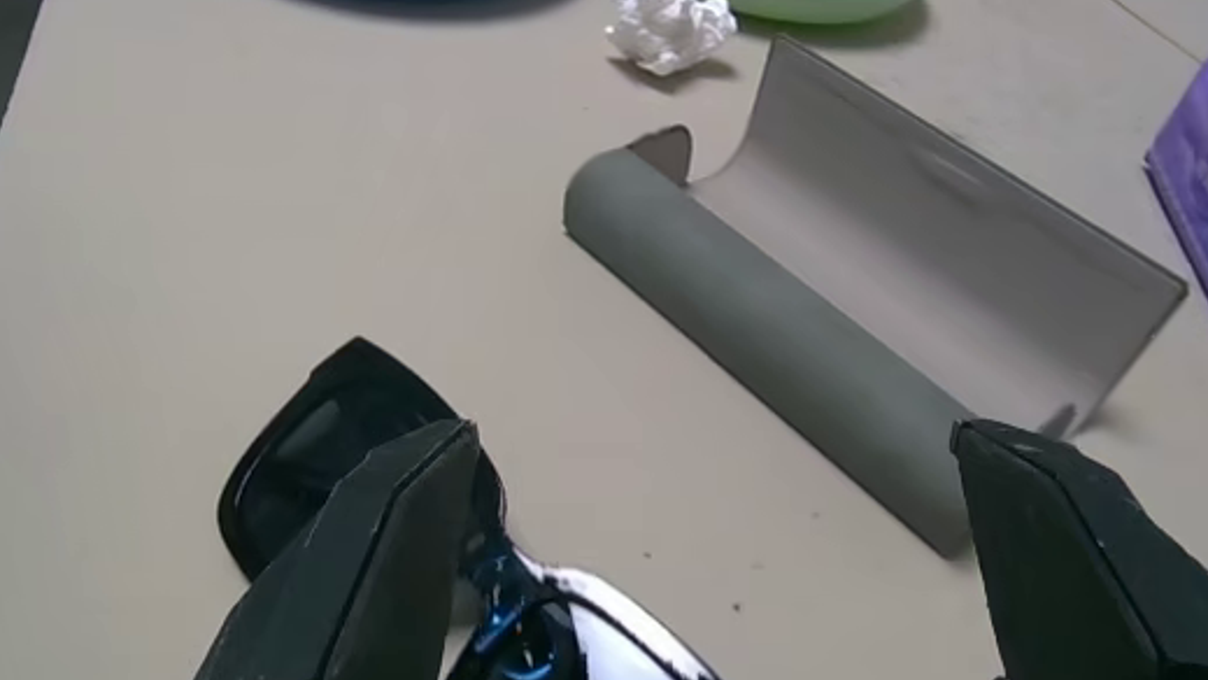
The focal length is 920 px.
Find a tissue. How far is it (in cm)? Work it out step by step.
Position in the image: (666, 31)
Opposite edges: (612, 2), (716, 48)
Size in the image = √((716 - 612)² + (48 - 2)²) = 114 px
Physical size ≈ 4.7 cm
Distance = focal length · physical size / size in the image = 920 · 4.7 / 114 = 37.9 cm
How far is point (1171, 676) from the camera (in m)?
0.08
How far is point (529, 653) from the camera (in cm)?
17.4
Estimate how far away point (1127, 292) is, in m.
0.25
